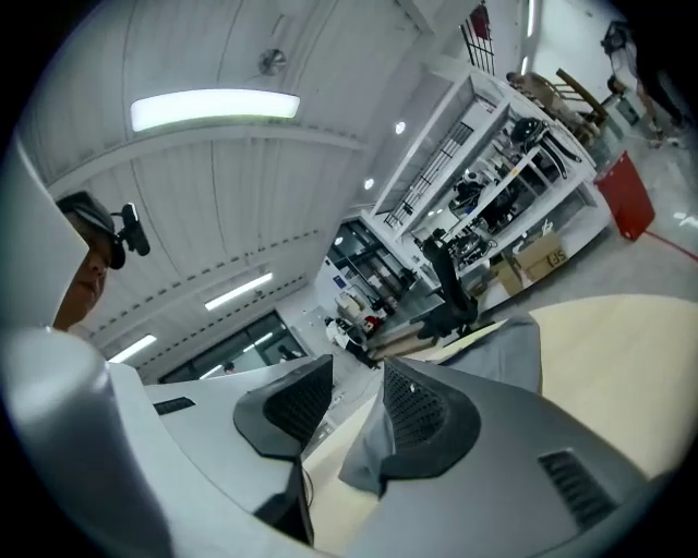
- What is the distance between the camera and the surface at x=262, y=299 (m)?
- 3.845 m.
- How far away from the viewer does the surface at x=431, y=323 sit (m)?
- 1.321 m.
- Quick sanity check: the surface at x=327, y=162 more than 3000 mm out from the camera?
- No.
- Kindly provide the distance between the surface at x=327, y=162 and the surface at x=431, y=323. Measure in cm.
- 237.8 cm.
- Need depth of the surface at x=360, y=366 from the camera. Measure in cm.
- 350.3 cm.
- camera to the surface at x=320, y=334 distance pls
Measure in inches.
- 143.4 in.
